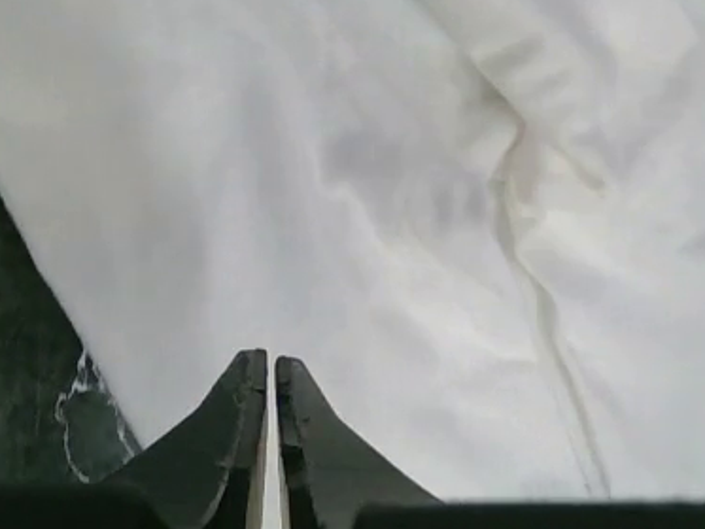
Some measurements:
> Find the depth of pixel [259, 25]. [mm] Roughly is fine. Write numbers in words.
One hundred ninety-one millimetres
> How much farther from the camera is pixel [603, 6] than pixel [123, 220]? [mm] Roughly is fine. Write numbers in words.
Thirty-seven millimetres
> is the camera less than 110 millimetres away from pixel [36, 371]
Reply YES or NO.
NO
